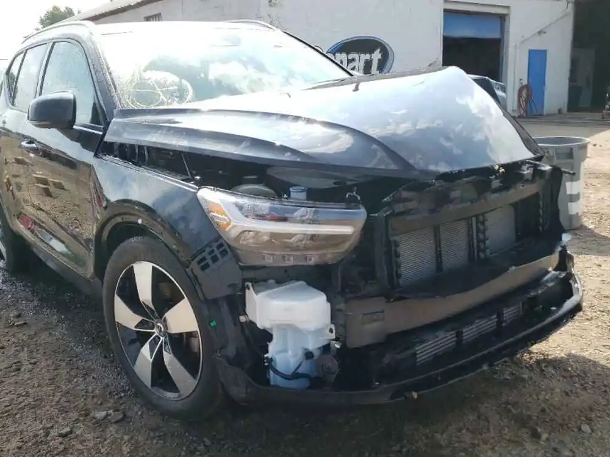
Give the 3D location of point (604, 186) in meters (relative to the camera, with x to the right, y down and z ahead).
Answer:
(3.71, -0.53, 7.58)

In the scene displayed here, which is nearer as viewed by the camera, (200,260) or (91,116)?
(200,260)

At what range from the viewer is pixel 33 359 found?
3355 mm

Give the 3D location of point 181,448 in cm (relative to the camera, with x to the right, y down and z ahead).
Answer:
(-52, 92, 251)

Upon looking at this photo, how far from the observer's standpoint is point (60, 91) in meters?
3.28

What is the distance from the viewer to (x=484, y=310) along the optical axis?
2407mm

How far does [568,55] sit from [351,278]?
71.5 ft

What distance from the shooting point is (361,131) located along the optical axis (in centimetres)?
229

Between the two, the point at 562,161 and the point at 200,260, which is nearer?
the point at 200,260

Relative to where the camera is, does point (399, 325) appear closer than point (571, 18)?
Yes

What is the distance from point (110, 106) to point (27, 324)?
176cm

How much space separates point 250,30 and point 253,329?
245 cm

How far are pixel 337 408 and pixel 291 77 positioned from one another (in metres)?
2.09

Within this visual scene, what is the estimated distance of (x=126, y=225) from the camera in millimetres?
2641

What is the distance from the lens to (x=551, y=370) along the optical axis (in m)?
3.08

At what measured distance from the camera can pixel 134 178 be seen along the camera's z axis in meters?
2.54

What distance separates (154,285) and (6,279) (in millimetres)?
2798

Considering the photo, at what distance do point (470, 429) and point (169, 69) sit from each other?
2.30 meters

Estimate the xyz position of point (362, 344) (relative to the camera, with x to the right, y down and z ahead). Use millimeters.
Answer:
(200, 404, 2109)

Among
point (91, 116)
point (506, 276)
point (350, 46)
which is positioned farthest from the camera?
point (350, 46)

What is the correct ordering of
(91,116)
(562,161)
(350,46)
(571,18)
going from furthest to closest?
(571,18)
(350,46)
(562,161)
(91,116)

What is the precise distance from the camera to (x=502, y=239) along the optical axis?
2636 mm

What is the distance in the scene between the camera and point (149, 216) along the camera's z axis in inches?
93.3
